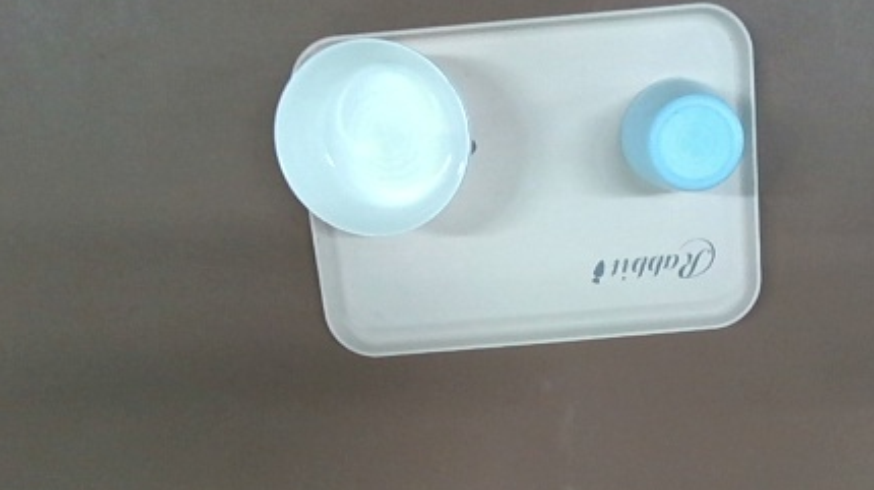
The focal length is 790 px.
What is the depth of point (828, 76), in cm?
53.0
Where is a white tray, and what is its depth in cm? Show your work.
Position in the image: (555, 249)
Opposite edges: (521, 22), (549, 340)
Span in the image = √((549 − 521)² + (340 − 22)²) = 319 px
True span ≈ 22.0 cm
Distance = focal length × true span ÷ span in the image = 790 × 22.0 ÷ 319 = 54.5 cm
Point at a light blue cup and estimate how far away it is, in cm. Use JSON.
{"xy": [681, 137], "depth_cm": 44.6}
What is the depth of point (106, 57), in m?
0.527
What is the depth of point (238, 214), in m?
0.549
